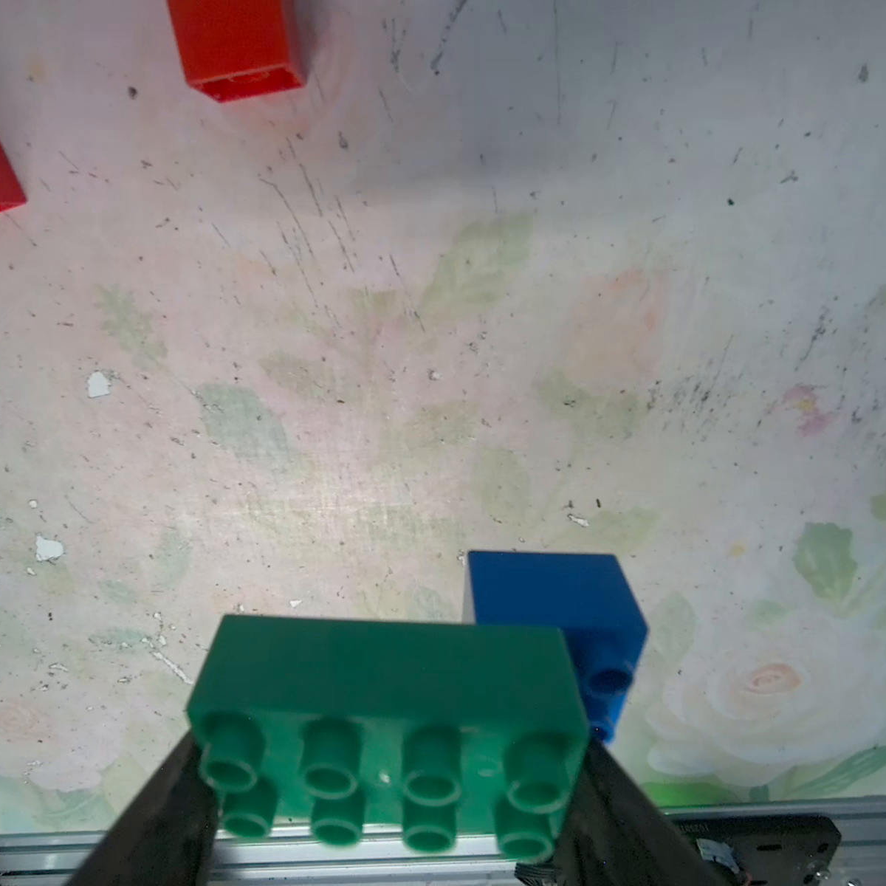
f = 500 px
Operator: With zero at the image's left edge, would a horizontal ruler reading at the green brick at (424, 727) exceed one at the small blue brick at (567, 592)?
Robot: no
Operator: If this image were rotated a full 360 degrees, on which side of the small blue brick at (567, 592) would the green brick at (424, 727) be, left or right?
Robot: left
